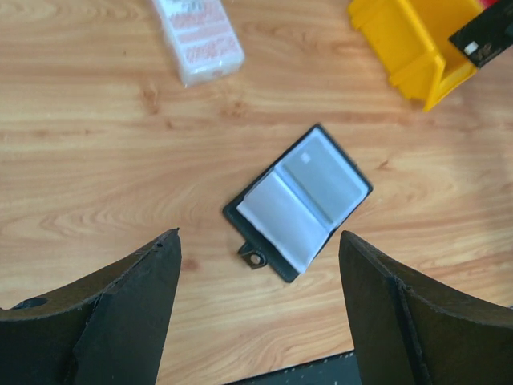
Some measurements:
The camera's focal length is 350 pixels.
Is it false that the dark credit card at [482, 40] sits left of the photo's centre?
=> yes
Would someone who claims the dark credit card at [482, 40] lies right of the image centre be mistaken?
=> no
